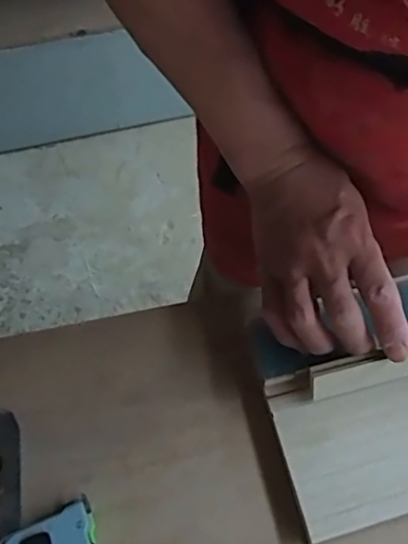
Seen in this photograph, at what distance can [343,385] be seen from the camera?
1.425 ft

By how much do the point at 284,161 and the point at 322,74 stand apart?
0.07m

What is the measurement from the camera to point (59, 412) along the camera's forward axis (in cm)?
46.6

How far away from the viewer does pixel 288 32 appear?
375mm

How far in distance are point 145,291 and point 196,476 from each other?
3.135 feet

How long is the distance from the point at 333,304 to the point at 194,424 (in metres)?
0.15

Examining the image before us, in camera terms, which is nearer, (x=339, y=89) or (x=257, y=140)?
(x=339, y=89)

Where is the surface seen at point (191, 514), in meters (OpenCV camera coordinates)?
(-0.009, 0.178, 0.425)

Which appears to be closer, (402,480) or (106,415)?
(402,480)

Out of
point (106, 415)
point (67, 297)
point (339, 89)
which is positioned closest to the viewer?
point (339, 89)

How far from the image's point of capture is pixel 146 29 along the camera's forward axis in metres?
0.40

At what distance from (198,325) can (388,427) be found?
0.17 meters

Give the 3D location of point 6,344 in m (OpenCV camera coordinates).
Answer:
(-0.164, 0.061, 0.501)

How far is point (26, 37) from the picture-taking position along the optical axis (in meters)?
1.27

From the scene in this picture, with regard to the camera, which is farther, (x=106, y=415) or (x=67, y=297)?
(x=67, y=297)

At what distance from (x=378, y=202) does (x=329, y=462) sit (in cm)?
20.3

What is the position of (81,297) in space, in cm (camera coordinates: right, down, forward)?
(-28.1, 5.9, 137.4)

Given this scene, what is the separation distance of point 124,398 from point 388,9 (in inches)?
13.11

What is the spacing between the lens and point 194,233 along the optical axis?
1.42 meters

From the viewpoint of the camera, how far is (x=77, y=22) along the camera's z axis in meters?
1.29

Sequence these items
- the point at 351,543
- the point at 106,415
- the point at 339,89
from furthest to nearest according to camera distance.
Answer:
the point at 106,415 > the point at 351,543 > the point at 339,89

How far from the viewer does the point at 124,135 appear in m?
1.54

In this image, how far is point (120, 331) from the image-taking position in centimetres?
49.4
